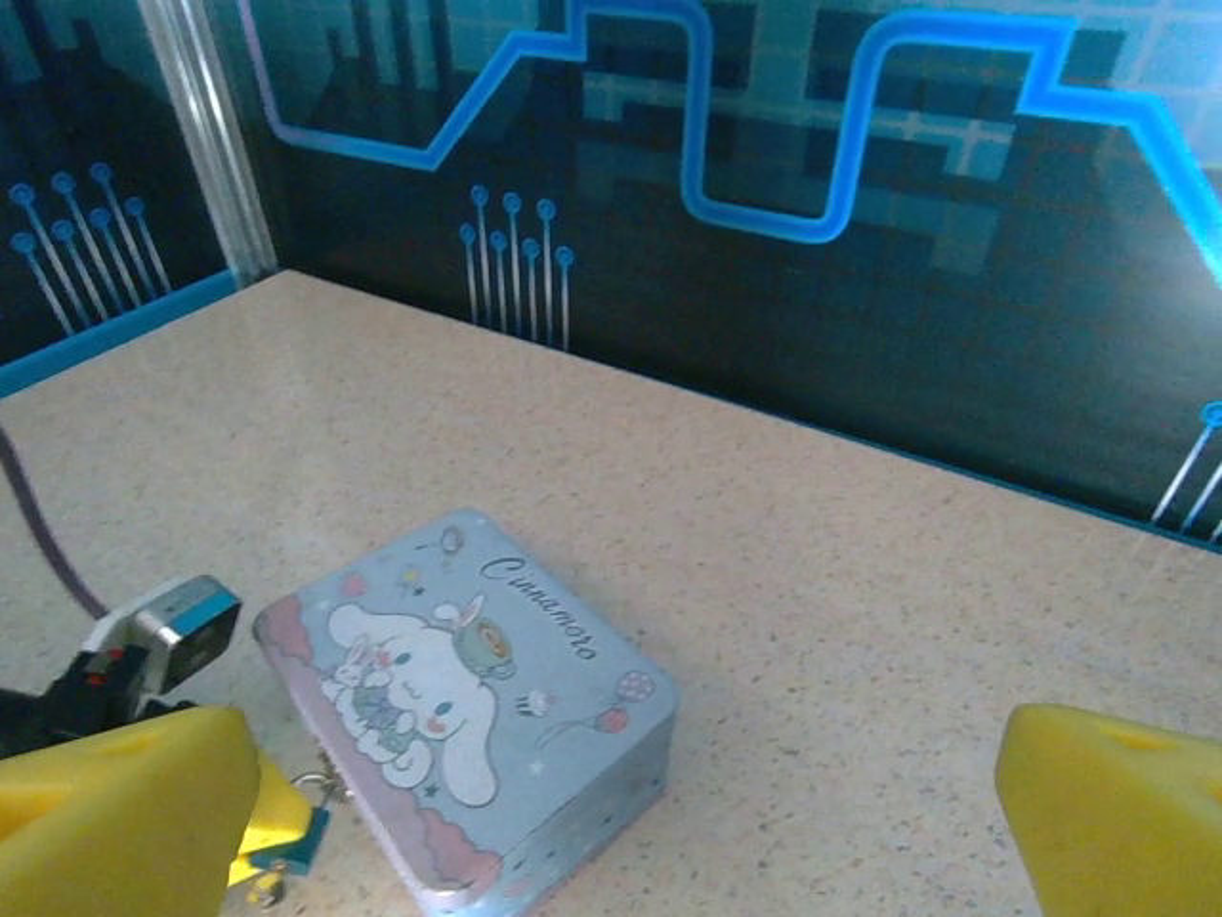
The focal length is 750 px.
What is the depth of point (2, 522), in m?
0.52
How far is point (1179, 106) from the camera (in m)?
0.41
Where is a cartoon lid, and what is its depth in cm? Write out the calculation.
Pixel: (468, 696)
Opposite edges: (345, 776), (554, 582)
Size in the image = √((554 − 345)² + (776 − 582)²) = 285 px
Physical size ≈ 12.7 cm
Depth = focal length × physical size / size in the image = 750 × 12.7 / 285 = 33.4 cm
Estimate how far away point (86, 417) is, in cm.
62.2
